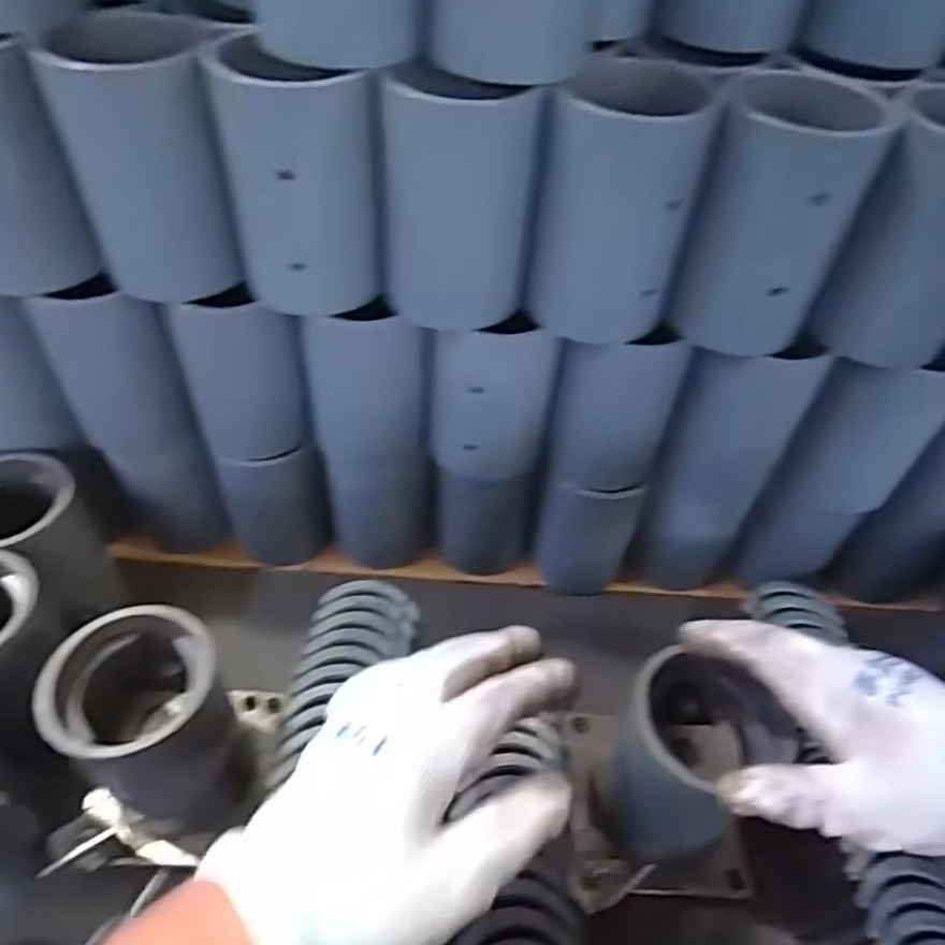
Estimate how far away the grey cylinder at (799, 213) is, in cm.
37.6
